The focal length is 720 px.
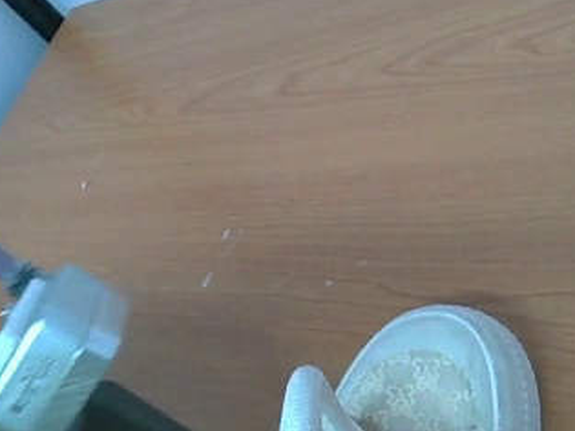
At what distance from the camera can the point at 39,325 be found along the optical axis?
19.2 cm

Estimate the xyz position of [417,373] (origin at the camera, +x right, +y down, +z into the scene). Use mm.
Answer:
(59, 72, 319)

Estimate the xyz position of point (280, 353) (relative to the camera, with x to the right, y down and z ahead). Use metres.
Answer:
(-0.004, 0.084, 0.428)

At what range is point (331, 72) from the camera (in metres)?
0.562

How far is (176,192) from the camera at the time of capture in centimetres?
57.7

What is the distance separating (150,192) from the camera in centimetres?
59.6

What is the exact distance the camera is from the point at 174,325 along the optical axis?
1.607ft

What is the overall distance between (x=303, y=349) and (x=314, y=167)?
0.143m

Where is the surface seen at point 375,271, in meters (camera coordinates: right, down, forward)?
(0.052, 0.034, 0.426)

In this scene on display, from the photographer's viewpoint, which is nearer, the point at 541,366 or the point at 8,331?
the point at 8,331

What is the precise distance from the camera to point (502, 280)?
377mm

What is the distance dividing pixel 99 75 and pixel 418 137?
1.397 ft

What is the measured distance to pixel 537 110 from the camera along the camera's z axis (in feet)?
1.418

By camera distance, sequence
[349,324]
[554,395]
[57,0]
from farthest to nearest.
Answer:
1. [57,0]
2. [349,324]
3. [554,395]

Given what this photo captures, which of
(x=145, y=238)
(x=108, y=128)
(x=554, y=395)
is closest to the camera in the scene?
(x=554, y=395)

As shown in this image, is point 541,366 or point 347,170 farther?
point 347,170

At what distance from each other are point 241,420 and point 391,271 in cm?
12.5

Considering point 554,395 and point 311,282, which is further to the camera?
point 311,282

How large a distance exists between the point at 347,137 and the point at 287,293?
4.89 inches

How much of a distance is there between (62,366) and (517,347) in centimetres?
21.3

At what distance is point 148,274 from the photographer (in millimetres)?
537

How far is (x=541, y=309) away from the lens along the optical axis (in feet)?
1.169

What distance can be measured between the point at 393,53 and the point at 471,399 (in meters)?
0.306
